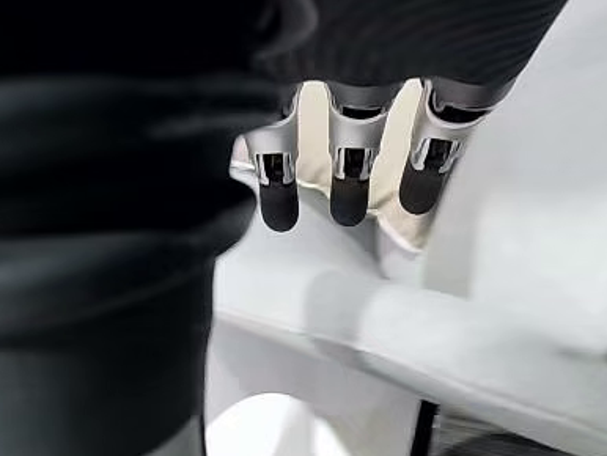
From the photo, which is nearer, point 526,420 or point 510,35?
point 510,35

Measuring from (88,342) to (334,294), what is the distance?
339 millimetres

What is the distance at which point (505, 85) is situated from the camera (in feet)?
0.285

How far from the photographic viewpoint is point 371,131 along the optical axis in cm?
13.1

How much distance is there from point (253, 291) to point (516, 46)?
40.2cm

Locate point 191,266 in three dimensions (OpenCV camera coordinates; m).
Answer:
(-0.014, 0.005, 0.061)

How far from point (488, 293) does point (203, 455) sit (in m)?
0.394

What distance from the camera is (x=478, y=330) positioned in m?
0.313

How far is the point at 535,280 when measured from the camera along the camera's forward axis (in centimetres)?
38.2

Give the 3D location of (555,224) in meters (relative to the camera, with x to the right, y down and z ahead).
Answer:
(0.210, -0.003, 0.386)

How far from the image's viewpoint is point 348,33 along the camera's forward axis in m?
0.063

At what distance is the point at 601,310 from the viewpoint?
329 millimetres

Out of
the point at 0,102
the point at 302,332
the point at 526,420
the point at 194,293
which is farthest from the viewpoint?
the point at 302,332

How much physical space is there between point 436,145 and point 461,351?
21.8 cm

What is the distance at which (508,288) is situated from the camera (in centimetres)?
40.4

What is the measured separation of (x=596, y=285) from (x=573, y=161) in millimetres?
116

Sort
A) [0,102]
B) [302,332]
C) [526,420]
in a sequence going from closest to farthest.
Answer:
[0,102], [526,420], [302,332]

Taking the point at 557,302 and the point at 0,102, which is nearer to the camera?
the point at 0,102

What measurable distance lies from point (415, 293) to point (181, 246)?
31.7 centimetres

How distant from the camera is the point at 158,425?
2.47 inches

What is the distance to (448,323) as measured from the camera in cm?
32.1

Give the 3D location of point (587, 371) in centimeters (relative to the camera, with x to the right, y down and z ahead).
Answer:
(19.3, 9.8, 31.2)
